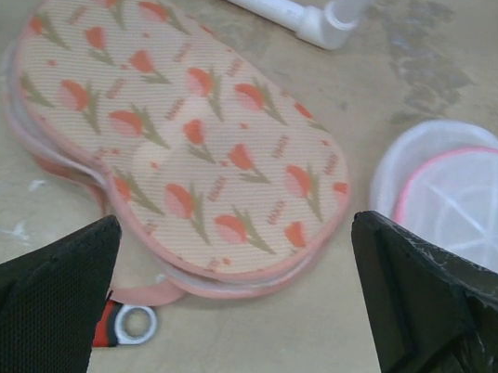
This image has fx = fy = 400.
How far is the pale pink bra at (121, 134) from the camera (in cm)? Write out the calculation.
Real size ≈ 29.5 cm
Edges: (12, 48), (298, 273)
Apparent size = √((298 - 12)² + (273 - 48)²) = 364 px
Distance from the camera = focal length × real size / apparent size = 400 × 29.5 / 364 = 32.4 cm
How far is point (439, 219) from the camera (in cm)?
33.9
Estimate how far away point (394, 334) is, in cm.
11.8
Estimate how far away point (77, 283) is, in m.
0.114
